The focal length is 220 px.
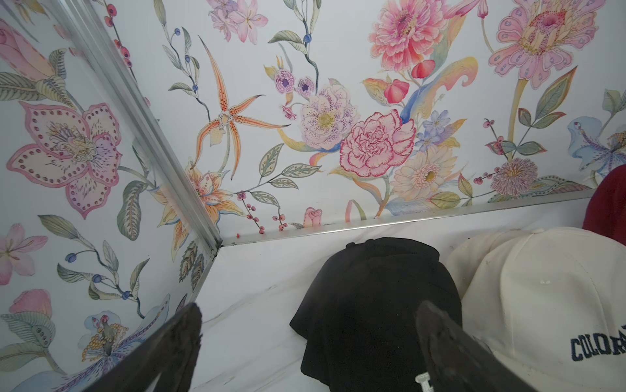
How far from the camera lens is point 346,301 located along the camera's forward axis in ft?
0.795

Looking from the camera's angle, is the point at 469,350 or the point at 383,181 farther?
the point at 383,181

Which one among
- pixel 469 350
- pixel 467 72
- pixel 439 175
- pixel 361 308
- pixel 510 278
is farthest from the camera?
pixel 439 175

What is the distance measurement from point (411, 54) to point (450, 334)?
0.422m

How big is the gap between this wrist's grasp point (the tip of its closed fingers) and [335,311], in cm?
17.6

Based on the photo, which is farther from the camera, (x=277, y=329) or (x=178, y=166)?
(x=178, y=166)

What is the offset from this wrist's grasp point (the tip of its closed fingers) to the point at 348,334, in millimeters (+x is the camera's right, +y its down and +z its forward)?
(41, 94, 142)

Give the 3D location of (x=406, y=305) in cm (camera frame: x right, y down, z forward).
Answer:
(10.2, 11.3, 23.2)

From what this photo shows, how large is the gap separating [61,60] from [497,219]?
78.5cm

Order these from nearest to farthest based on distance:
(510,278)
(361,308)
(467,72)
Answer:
(361,308) → (510,278) → (467,72)

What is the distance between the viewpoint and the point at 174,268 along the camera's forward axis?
1.573 ft

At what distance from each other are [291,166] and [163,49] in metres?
0.300

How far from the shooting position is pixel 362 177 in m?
0.494

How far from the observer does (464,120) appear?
1.404ft

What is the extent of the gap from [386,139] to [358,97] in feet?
0.329

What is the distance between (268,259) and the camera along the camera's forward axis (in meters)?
0.483

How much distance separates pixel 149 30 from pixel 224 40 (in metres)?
0.127

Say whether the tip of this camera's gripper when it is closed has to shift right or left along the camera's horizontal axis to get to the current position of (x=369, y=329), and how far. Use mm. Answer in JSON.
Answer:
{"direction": "right", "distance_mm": 60}

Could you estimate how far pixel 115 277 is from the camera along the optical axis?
0.363 m

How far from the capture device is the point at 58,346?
0.935ft

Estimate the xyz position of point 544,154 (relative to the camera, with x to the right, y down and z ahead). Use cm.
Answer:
(48.3, -7.0, 45.2)

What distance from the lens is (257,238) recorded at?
0.572 meters

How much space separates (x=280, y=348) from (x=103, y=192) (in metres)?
0.369

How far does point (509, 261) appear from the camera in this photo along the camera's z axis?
0.260m

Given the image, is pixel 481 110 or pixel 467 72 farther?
pixel 481 110

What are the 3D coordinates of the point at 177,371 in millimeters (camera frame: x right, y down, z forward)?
(-50, 63, 82)

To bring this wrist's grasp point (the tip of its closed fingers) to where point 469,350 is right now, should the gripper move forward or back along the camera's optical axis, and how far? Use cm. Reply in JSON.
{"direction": "back", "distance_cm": 2.8}
